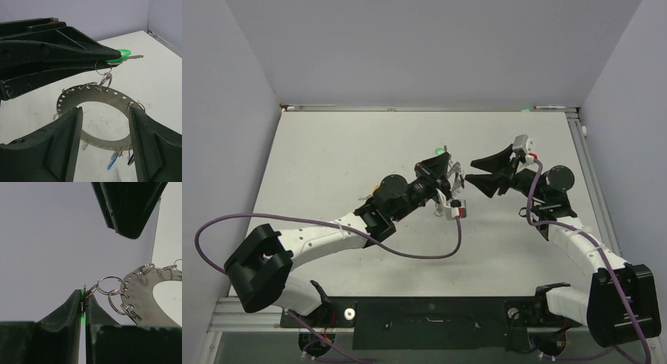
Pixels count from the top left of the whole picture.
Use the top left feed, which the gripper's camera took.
lateral gap from the fingertips to the green-headed key at 126,53 (cm)	right by 2.4
the blue key at 112,163 lateral offset from the gripper axis (cm)	right by 1.2
the blue key at 112,163 camera distance (cm)	37.8
the green-headed key at 126,53 ahead of fingertips along the gripper's pointing direction (cm)	7.7
